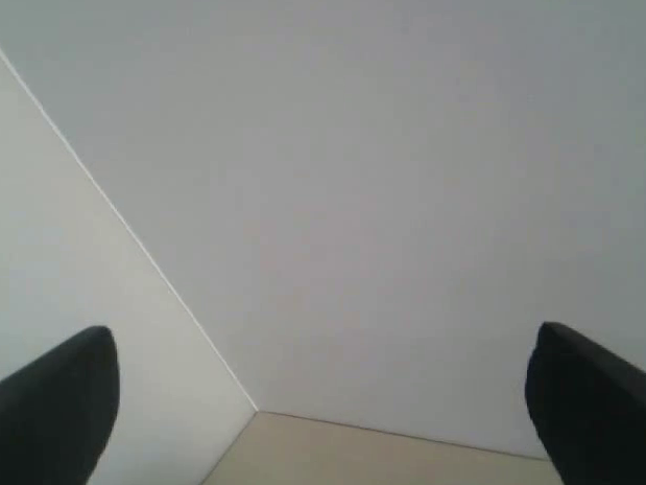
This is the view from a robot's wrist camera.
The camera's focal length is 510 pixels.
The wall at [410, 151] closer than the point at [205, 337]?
yes
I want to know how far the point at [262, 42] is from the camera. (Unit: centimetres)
40.4cm
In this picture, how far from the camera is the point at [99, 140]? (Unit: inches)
24.1in
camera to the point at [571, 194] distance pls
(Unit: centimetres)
36.2cm
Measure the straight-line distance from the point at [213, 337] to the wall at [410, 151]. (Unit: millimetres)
491mm
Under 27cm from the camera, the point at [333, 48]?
no
